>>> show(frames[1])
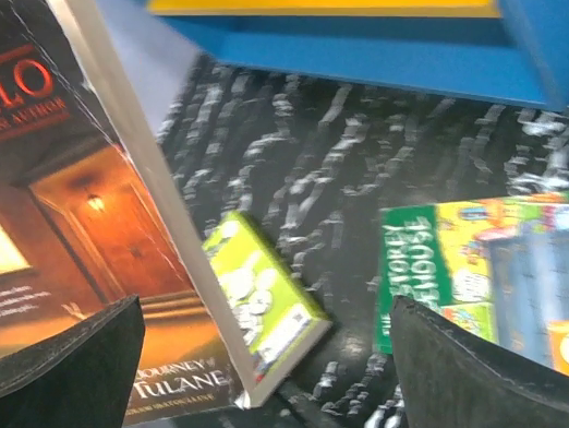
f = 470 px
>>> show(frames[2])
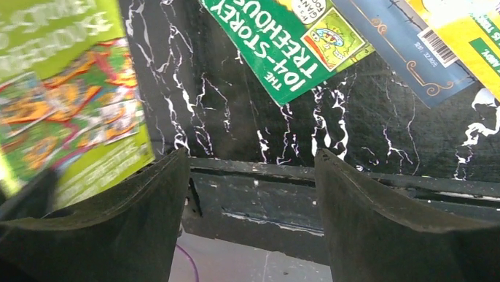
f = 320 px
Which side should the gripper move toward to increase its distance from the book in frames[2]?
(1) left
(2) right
2
